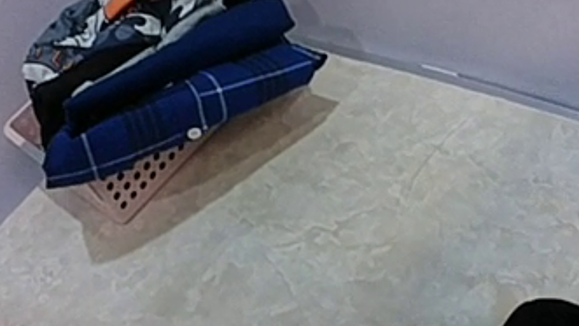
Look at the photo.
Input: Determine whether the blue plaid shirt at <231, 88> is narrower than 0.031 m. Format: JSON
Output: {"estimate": false}
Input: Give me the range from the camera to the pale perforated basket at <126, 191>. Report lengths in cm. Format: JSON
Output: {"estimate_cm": 58.3}
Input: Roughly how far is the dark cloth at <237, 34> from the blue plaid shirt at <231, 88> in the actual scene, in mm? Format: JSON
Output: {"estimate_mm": 64}
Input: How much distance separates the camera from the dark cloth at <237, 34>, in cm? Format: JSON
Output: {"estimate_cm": 56.6}
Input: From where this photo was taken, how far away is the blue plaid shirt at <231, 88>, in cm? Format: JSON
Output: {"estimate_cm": 53.5}
